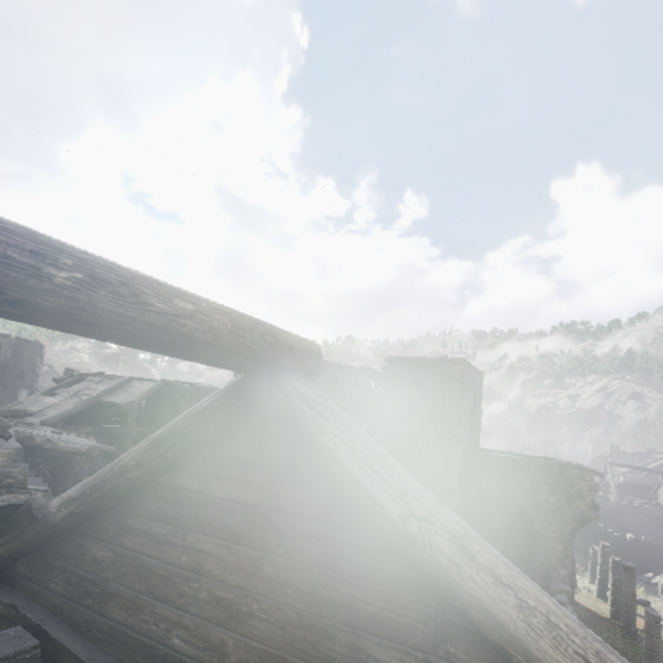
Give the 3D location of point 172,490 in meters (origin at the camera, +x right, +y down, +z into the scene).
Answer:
(-1.37, 1.40, 3.89)

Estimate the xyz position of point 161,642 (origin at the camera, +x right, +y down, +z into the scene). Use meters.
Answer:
(-1.37, 2.52, 3.55)

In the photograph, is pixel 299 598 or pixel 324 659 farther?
pixel 299 598

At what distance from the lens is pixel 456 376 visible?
21994 mm

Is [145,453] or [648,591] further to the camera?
[648,591]

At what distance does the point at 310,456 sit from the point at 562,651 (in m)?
1.82

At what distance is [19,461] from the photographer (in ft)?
34.5

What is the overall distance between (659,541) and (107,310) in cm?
4667

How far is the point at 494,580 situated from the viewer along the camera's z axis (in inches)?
92.8

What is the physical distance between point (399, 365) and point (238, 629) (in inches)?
816

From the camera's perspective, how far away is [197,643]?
3368mm

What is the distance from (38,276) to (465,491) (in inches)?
893

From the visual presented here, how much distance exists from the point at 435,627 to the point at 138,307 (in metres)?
2.53

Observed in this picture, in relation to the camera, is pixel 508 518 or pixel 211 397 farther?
pixel 508 518

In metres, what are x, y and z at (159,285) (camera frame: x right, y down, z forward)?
(-1.01, -0.26, 2.73)

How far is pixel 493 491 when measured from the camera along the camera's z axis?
2116 centimetres

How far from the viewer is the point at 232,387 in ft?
11.9

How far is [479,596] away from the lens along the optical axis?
2.33 m

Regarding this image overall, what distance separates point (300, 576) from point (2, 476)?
9.67 meters

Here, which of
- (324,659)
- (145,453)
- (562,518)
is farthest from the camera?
(562,518)

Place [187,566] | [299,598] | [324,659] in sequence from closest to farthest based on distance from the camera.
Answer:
[324,659], [299,598], [187,566]

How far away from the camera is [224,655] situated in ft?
10.6

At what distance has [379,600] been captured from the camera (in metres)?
2.75
